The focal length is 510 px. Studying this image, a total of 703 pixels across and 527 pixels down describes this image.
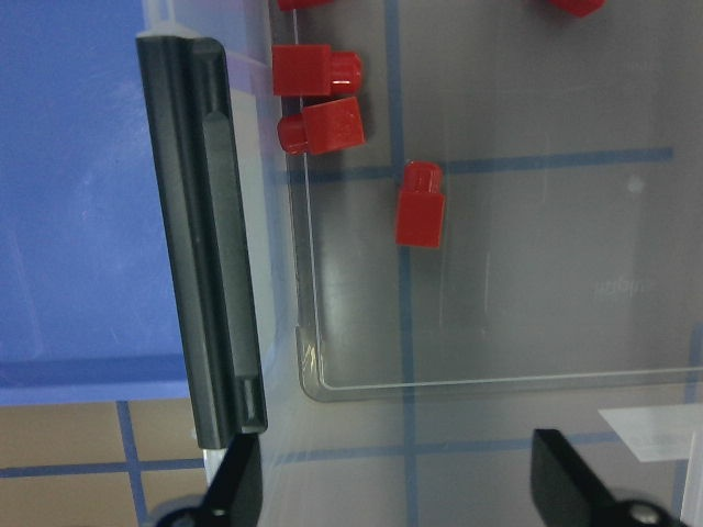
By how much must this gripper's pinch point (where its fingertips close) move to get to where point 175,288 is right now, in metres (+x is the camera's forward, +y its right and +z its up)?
(0.057, -0.089, 0.048)

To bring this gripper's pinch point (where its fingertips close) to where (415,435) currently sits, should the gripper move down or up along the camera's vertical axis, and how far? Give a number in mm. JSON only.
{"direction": "down", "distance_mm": 86}

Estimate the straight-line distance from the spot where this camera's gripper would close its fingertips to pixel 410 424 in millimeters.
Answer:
280

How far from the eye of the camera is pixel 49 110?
364 mm

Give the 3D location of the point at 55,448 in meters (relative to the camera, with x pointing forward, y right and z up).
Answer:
(0.433, -0.255, -0.156)

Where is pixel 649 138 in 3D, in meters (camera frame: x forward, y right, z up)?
(0.373, 0.217, 0.093)

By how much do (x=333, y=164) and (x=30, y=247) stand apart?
0.789ft

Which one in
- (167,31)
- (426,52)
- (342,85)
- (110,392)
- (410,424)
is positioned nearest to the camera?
(167,31)

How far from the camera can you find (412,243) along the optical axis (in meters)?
0.349

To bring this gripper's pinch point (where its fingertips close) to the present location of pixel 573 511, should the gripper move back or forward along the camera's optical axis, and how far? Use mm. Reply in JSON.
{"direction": "back", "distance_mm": 42}

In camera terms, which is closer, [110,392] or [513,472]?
[110,392]

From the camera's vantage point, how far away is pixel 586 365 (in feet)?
1.367

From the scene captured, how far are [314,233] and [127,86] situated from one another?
0.168 m

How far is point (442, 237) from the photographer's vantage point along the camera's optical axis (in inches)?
15.34

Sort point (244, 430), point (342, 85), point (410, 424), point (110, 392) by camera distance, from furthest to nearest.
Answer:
point (410, 424)
point (110, 392)
point (342, 85)
point (244, 430)

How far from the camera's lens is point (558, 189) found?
1.252ft

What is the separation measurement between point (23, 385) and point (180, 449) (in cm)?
13.2

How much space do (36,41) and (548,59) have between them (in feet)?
1.176

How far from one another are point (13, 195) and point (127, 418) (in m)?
0.197

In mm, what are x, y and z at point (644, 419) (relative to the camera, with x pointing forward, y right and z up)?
(421, 240, -128)

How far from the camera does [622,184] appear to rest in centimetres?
38.1

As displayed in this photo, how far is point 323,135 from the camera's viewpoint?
0.333 meters

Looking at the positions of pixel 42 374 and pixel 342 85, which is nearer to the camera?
pixel 342 85

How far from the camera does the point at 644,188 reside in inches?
15.04

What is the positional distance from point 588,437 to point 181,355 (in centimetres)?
34.6

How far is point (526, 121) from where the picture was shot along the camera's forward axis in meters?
0.369

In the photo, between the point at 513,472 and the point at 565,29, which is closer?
the point at 565,29
